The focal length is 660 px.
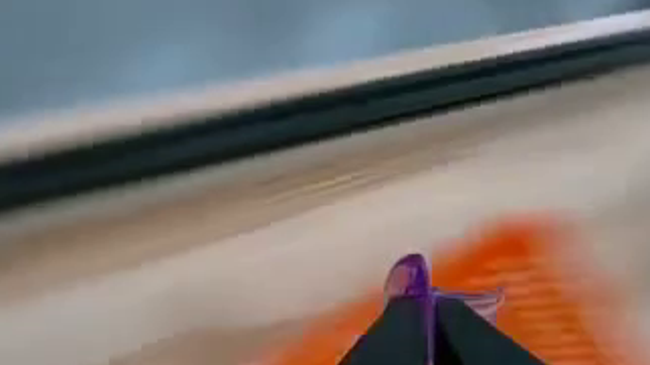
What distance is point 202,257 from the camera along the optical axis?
0.299m

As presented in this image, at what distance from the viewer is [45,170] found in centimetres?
28.8

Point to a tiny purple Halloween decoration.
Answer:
(408, 277)

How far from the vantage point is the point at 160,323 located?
0.924 ft

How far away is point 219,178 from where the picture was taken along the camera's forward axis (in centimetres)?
31.8

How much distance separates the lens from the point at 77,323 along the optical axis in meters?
0.273

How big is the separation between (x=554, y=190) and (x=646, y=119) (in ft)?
0.333

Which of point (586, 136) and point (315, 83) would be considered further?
point (586, 136)

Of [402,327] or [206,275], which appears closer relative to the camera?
[402,327]

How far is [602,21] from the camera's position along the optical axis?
42.9 cm

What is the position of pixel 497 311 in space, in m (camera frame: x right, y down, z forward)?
(0.085, 0.064, 0.314)

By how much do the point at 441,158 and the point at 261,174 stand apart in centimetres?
10.1

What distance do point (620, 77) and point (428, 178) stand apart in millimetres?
174

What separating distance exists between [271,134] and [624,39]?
251 millimetres

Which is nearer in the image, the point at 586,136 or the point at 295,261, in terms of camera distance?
the point at 295,261

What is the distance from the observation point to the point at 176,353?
278mm

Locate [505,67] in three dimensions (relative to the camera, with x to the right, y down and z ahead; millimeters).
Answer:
(108, -68, 385)

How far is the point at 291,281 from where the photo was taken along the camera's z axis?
0.305m
